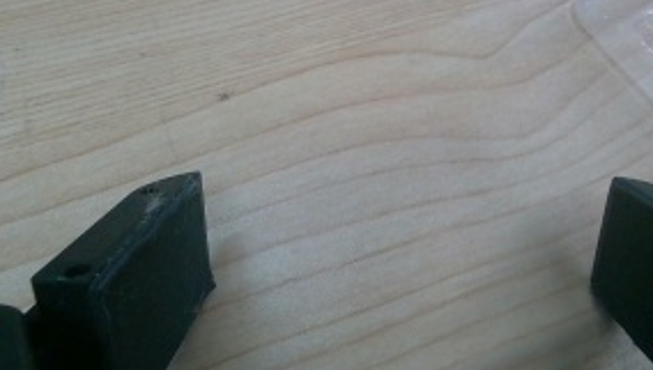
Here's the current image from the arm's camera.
point x=465, y=350 or point x=129, y=60 nearer camera ... Point x=465, y=350
point x=88, y=33 depth from viewpoint ... 0.137 metres
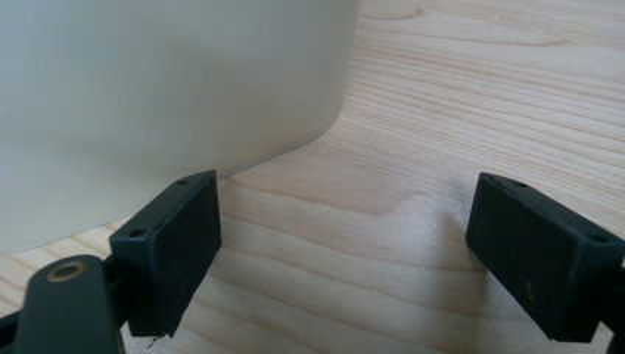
point x=68, y=202 or point x=386, y=171 nearer camera ... Point x=68, y=202
point x=434, y=263 depth from viewpoint ... 0.094 metres
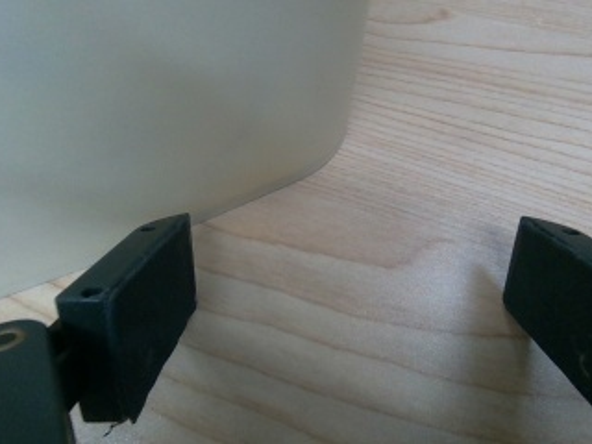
point x=258, y=215 or point x=100, y=147 nearer camera ... Point x=100, y=147
point x=567, y=95 depth from viewpoint ... 0.127 metres
